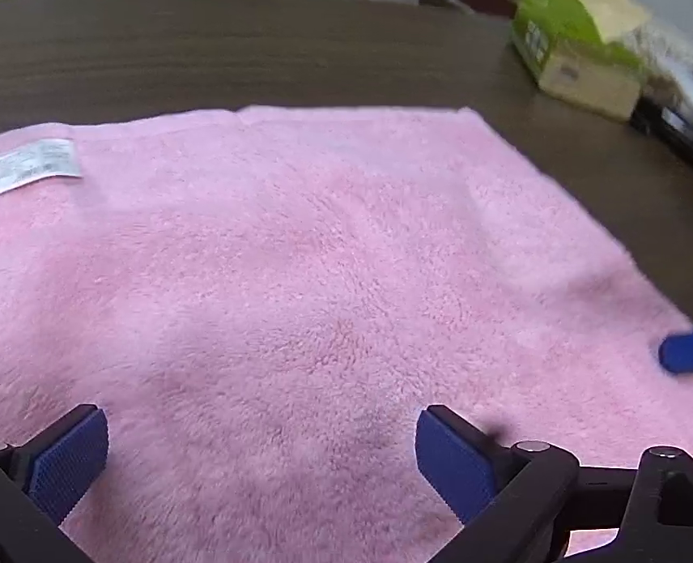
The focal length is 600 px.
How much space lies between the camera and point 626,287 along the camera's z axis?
27.1 cm

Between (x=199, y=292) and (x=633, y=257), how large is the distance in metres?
0.237

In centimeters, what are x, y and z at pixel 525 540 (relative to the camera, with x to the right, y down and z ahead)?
(2.5, 3.4, 7.2)

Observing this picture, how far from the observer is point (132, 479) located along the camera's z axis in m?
0.147

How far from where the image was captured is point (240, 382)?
0.177 metres

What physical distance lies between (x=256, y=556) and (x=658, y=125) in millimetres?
490

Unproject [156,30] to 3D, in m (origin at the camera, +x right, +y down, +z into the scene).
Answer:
(-0.128, -0.175, 0.377)

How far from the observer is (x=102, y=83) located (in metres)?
0.304

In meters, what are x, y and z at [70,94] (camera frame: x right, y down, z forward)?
(-0.146, -0.101, 0.287)

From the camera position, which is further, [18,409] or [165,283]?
[165,283]

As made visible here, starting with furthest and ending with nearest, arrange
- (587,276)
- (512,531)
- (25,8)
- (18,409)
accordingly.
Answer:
(25,8), (587,276), (18,409), (512,531)

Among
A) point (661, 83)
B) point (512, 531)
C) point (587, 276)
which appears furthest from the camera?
point (661, 83)

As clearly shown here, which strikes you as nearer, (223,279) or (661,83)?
(223,279)

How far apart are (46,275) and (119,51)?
21.4 centimetres

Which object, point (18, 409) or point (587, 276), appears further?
point (587, 276)

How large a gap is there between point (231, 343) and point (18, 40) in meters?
0.288

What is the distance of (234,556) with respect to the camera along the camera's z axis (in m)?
0.141

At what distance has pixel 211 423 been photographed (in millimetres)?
165

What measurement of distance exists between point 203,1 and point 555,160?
30.0 centimetres

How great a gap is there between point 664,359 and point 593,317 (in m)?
0.038

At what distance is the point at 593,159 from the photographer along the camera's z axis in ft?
1.281

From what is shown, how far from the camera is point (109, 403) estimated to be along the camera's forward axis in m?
0.159

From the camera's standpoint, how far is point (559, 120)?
1.397 ft
